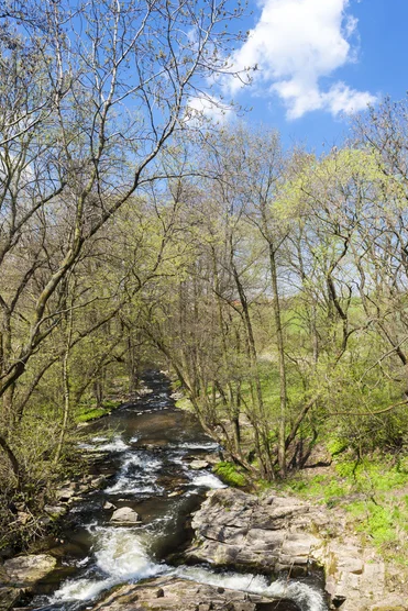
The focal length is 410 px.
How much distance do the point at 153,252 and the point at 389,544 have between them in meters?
9.29

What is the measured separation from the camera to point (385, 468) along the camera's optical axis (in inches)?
458

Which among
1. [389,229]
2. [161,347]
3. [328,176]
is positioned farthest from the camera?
[161,347]

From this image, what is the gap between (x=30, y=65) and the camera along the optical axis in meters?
7.21

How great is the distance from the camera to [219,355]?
1720 cm

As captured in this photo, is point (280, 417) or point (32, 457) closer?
point (32, 457)

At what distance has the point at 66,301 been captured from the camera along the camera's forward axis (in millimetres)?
12552

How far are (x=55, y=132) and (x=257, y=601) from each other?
1145cm

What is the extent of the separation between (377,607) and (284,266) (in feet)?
45.3

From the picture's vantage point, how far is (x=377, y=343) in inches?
511

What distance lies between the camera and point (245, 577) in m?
9.21

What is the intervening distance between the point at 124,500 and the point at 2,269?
9.43 m

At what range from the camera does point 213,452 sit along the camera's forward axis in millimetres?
18316

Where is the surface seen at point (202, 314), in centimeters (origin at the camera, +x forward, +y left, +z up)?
(2151, 6, -49)

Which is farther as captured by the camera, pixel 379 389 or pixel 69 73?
pixel 379 389

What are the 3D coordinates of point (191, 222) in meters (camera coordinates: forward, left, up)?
(14.22, 0.42, 2.86)

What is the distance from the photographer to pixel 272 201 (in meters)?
14.3

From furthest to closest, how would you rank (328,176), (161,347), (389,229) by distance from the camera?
(161,347), (328,176), (389,229)

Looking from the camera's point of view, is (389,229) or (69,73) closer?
(69,73)

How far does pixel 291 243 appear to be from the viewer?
18.8m

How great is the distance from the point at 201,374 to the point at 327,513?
857 centimetres

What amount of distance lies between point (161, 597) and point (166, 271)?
8.47 meters

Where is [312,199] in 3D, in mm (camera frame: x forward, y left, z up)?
(12495, -3276, 3196)
